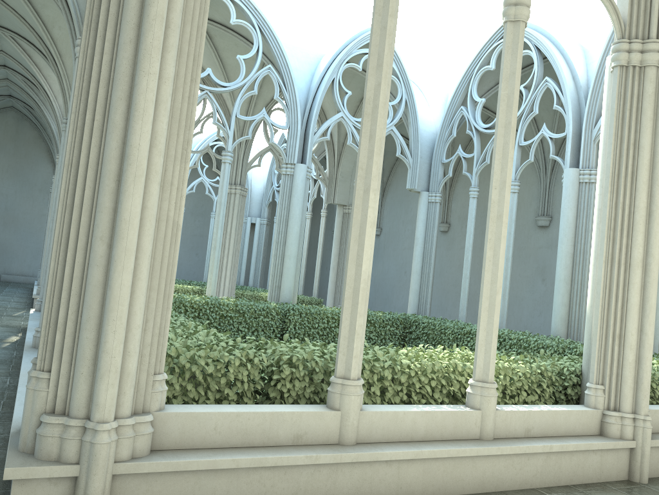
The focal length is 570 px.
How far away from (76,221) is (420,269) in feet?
39.3

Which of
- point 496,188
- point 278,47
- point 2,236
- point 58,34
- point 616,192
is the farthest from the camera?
point 2,236

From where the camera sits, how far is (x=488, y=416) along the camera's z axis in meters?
4.56

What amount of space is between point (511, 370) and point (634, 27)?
11.4 feet

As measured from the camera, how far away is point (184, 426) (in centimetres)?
350

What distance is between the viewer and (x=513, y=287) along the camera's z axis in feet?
57.6

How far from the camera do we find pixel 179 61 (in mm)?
3467

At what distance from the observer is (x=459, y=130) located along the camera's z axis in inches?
773

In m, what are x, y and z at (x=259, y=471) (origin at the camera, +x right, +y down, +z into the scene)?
(-0.43, 1.39, 3.55)

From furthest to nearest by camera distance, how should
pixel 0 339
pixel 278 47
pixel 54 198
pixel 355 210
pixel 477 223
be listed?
1. pixel 477 223
2. pixel 278 47
3. pixel 54 198
4. pixel 0 339
5. pixel 355 210

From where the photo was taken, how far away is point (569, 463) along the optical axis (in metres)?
4.79

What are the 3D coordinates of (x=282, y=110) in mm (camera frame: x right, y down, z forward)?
(-1476, -4326, 18055)

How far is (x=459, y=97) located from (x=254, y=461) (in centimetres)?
1250

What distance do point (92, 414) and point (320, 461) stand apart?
1450 millimetres

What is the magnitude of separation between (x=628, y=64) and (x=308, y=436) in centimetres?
453

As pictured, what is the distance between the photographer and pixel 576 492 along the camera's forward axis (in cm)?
463

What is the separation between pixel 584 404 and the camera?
5561 mm

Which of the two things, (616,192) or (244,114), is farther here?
(244,114)

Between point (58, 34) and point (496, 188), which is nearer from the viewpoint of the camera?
point (496, 188)

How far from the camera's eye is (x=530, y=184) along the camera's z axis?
686 inches

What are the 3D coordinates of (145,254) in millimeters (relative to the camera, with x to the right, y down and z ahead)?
(-1055, 39, 3277)

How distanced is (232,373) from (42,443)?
1.33m

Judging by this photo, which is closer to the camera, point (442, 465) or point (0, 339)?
point (442, 465)
